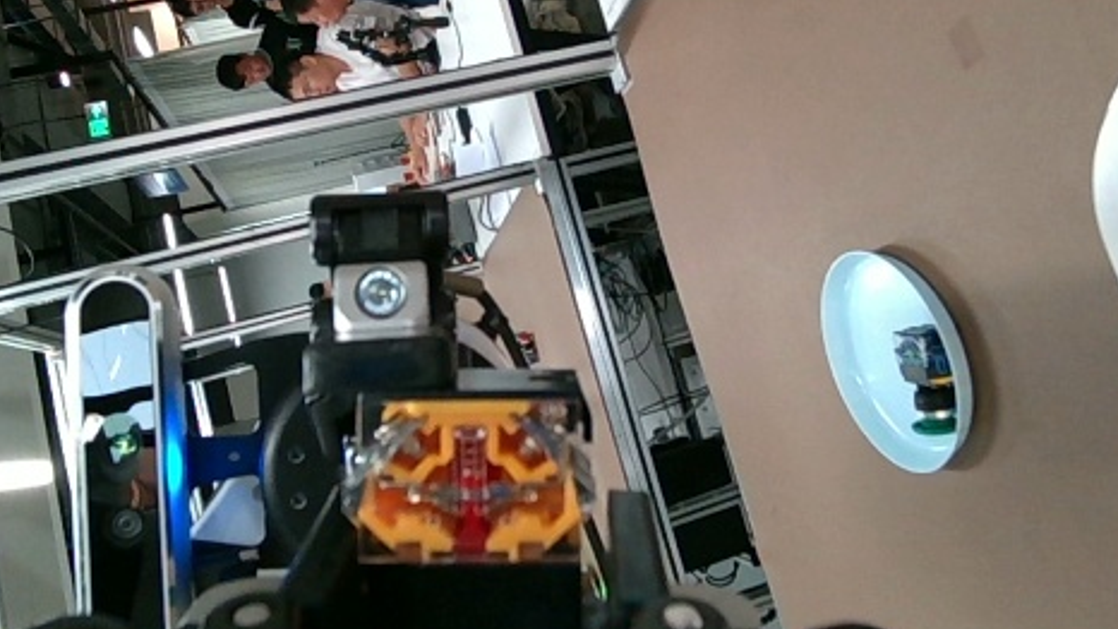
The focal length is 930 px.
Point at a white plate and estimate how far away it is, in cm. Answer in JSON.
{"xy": [874, 294], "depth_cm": 77.2}
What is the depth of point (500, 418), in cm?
14.7
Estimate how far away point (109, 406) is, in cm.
25.6
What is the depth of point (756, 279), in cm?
101.5
